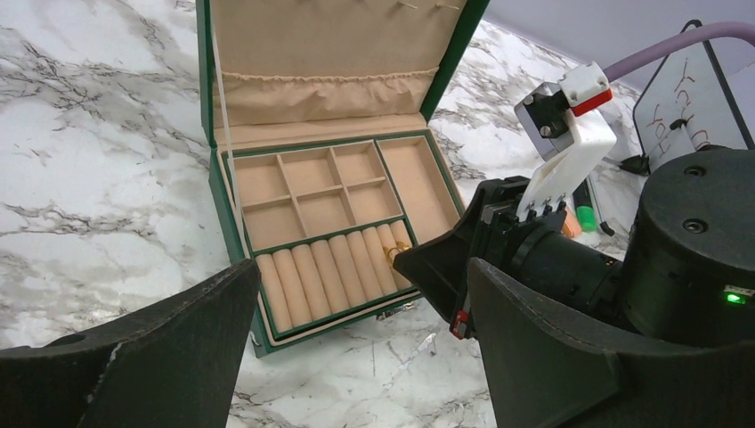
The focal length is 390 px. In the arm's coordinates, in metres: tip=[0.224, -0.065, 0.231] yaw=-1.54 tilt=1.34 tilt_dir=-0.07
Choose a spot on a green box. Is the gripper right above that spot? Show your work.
Green box: pixel (386, 133)
Spot straight below the gripper: (282, 332)
Offset right in the picture ≈ 0.084 m
Offset up in the picture ≈ 0.203 m
Picture right, in the arm's axes = (cos(yaw), sin(yaw)) = (cos(-1.54), sin(-1.54)) = (0.031, -1.000)
Picture up, in the arm's axes = (-sin(yaw), cos(yaw)) = (1.000, 0.031)
Move = offset right · picture right + offset up · picture up = 0.084 · (0.031, -1.000) + 0.203 · (1.000, 0.031) = (0.206, -0.078) m
New position = tip + move = (0.224, -0.065) + (0.206, -0.078) = (0.430, -0.143) m
Distance to move = √(0.206² + (-0.078)²) = 0.220 m
Lined up (within 0.02 m)? 0.220 ≥ 0.02, so no
